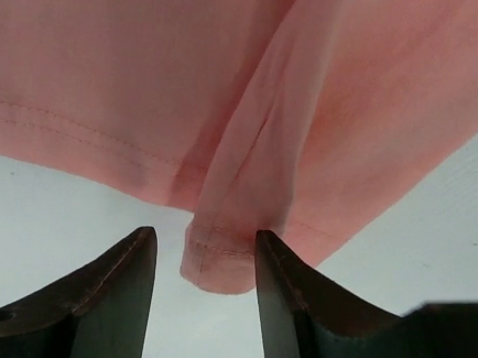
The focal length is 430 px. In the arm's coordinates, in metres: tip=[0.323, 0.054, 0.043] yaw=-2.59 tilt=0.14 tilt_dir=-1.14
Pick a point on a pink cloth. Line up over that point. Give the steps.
Pink cloth: pixel (253, 73)
Where the gripper would land: (205, 213)
Offset right in the image ≈ 0.016 m
Offset up in the image ≈ 0.050 m
Image right, in the arm's axes = (cos(yaw), sin(yaw)) = (cos(-2.59), sin(-2.59)) = (-0.852, -0.524)
Image up, in the arm's axes = (-sin(yaw), cos(yaw)) = (0.524, -0.852)
Move = offset right × image right + offset up × image up = 0.016 × (-0.852, -0.524) + 0.050 × (0.524, -0.852) = (0.013, -0.051) m
Goal = tip + move = (0.323, 0.054) + (0.013, -0.051) = (0.336, 0.003) m
Length of the move = √(0.013² + (-0.051)²) = 0.053 m
Lined up already (within 0.02 m)? 0.053 ≥ 0.02, so no
